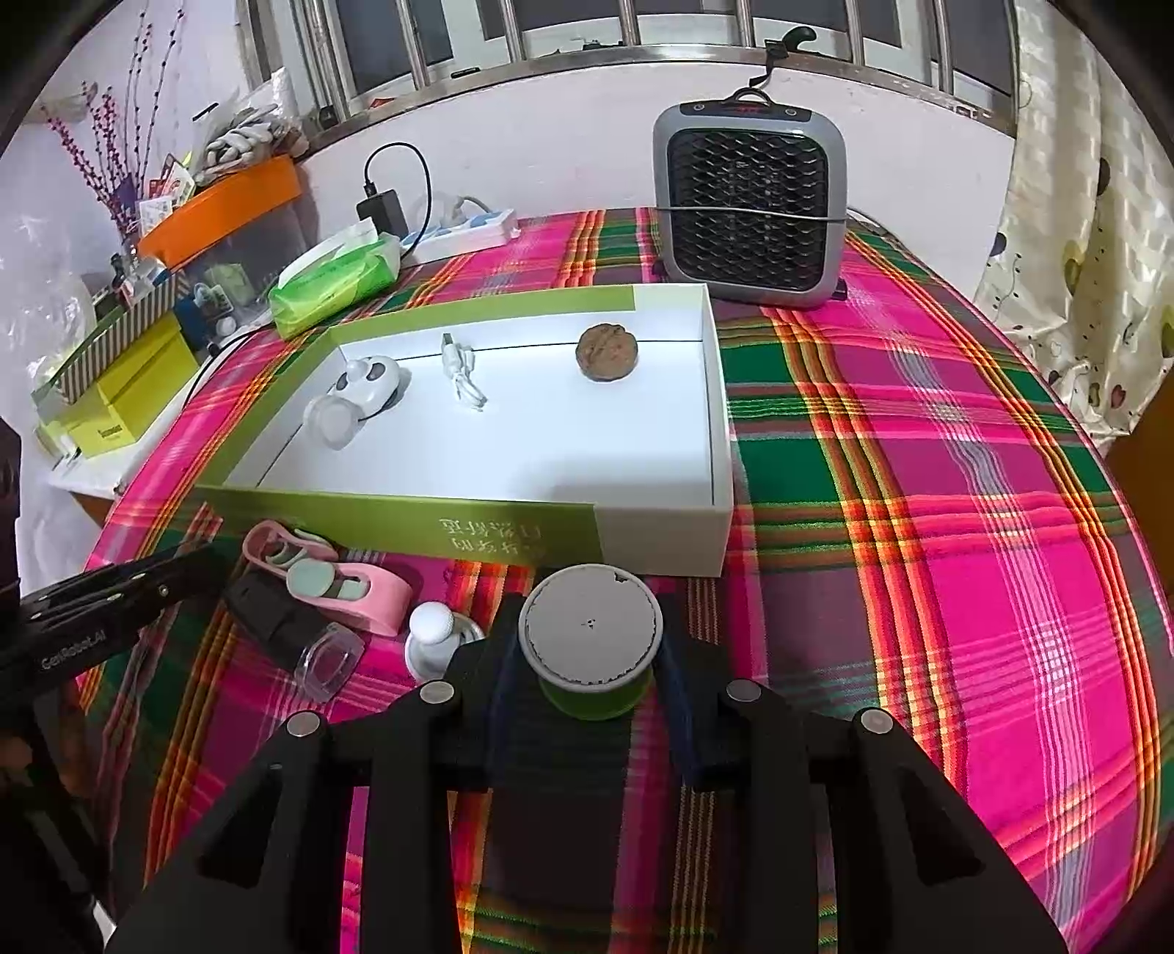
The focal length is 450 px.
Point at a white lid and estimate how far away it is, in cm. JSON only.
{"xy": [588, 624], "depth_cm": 10.4}
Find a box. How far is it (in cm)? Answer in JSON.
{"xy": [572, 468], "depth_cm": 18.1}
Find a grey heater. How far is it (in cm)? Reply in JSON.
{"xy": [752, 177], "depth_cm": 19.3}
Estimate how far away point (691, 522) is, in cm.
12.0
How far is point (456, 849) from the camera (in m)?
0.093
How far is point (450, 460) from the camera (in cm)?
19.6
